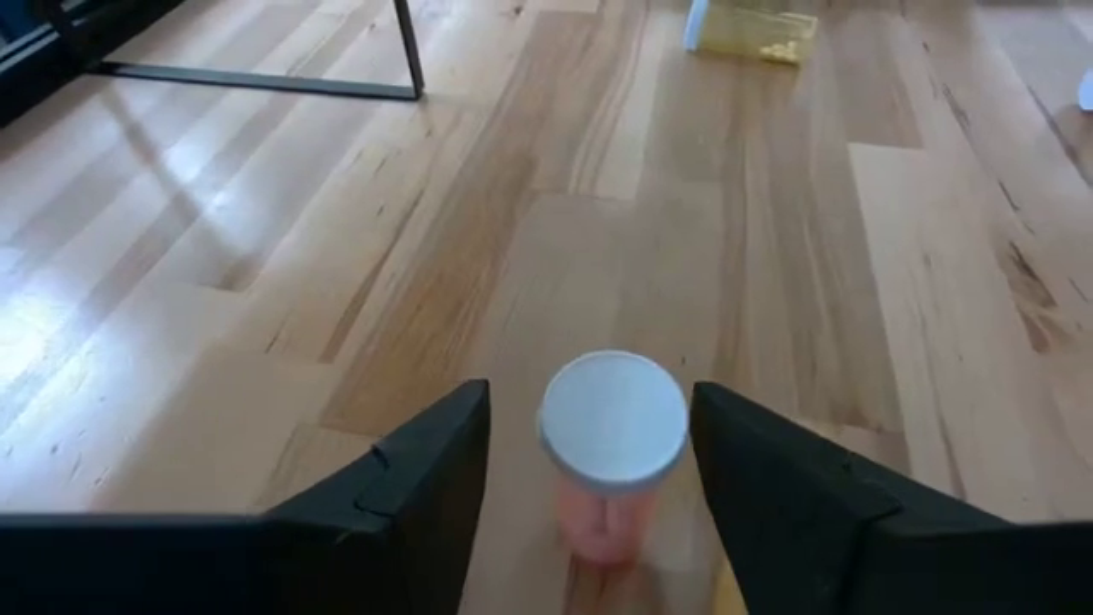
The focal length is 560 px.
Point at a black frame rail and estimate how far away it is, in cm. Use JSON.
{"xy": [96, 67], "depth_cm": 30.7}
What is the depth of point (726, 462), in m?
0.089
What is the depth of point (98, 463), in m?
0.160
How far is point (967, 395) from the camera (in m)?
0.162
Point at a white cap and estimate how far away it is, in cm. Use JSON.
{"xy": [612, 410], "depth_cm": 9.7}
